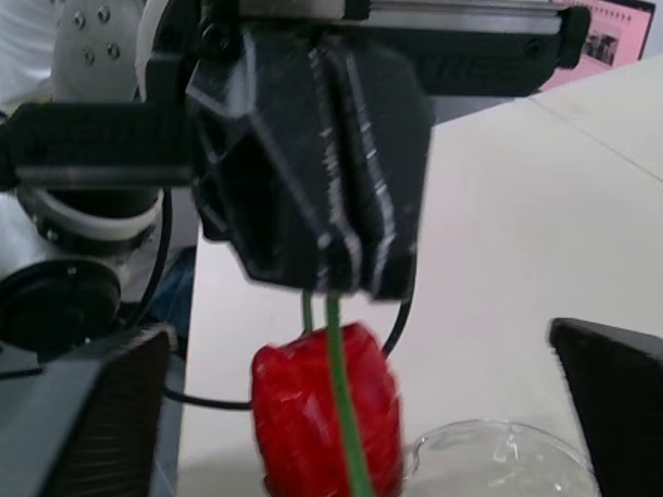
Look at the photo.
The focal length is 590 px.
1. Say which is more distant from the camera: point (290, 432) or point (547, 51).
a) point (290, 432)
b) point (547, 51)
b
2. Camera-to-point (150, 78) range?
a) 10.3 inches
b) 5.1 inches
b
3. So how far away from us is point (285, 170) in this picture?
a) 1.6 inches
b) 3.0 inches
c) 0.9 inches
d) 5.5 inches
b
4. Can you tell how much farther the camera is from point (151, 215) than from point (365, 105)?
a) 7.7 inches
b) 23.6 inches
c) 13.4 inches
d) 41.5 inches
a
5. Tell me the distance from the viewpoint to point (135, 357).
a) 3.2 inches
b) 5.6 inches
a
